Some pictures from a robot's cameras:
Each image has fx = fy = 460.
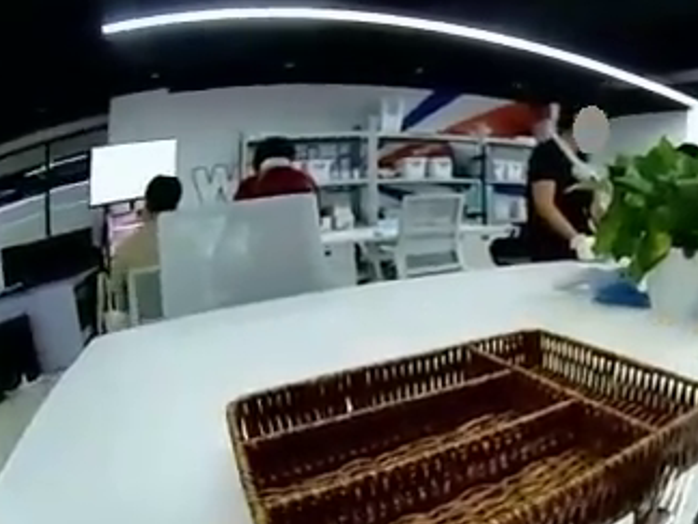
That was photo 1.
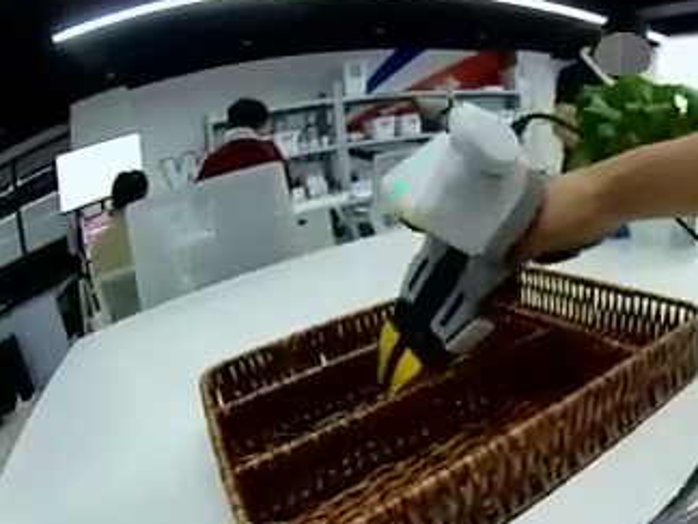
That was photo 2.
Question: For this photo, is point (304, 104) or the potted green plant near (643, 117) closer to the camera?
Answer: The potted green plant near (643, 117).

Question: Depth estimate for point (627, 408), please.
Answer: Approximately 0.8 feet.

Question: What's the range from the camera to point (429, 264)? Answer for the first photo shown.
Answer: Approximately 9.7 feet.

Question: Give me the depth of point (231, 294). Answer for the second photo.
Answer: Approximately 3.0 feet.

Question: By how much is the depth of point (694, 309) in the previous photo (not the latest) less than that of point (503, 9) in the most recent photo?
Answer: 11.0 feet.

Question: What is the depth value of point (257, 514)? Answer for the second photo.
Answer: Approximately 0.8 feet.

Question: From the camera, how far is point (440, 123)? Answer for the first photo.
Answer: Approximately 18.2 feet.

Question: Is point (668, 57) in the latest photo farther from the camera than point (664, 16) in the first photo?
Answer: Yes.

